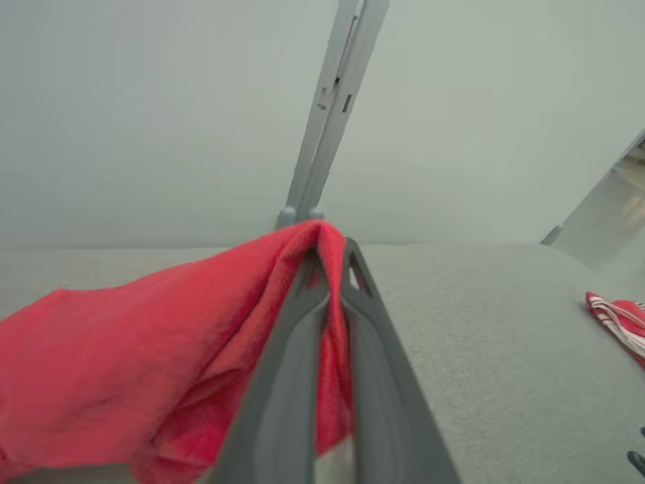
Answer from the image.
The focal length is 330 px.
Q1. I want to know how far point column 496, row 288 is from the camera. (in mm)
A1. About 484 mm

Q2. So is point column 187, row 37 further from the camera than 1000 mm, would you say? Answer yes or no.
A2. No

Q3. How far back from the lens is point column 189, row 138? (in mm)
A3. About 555 mm

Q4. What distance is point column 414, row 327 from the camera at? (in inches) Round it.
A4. About 15 in

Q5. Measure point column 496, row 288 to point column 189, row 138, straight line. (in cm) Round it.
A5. About 55 cm

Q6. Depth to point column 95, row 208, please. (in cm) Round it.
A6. About 58 cm

